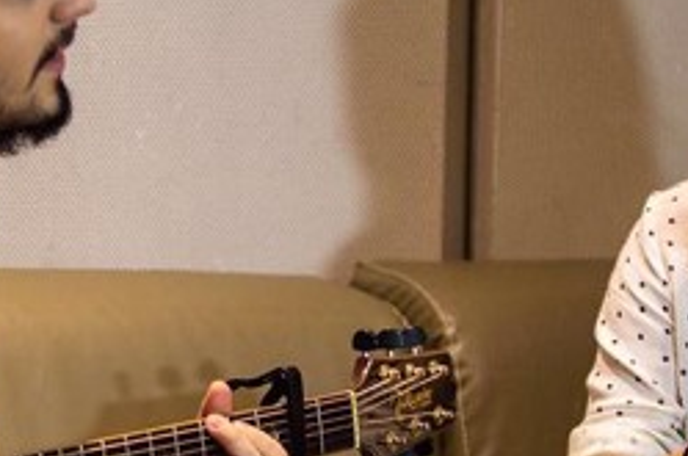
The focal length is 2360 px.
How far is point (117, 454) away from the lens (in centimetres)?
196

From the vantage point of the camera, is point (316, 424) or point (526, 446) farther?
point (526, 446)

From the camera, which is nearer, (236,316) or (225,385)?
(225,385)

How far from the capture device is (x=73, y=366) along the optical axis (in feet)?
8.33

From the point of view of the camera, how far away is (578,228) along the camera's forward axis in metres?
3.18

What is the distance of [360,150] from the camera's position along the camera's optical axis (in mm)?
3064

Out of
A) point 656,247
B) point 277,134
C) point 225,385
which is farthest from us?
point 277,134

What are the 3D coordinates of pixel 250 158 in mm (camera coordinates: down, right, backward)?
(-86, -118, -2959)

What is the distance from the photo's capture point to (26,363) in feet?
8.24

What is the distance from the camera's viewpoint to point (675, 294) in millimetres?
2492

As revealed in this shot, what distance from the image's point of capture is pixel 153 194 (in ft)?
9.49

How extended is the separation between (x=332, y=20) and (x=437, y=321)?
0.46 m

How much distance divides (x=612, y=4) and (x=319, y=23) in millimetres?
441

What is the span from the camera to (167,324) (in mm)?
2625

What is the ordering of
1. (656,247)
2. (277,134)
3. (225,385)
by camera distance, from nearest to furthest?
1. (225,385)
2. (656,247)
3. (277,134)

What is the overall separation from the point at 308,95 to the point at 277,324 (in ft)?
1.37

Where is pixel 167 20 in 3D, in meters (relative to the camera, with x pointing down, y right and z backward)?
(-0.25, -0.21, -2.88)

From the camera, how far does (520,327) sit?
282 cm

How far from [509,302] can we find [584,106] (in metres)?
0.44

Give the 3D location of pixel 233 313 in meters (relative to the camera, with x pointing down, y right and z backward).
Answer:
(0.10, -0.13, -2.68)

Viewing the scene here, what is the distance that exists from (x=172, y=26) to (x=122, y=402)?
0.54 m

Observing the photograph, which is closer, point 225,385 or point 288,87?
point 225,385

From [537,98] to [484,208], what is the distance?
0.54 ft
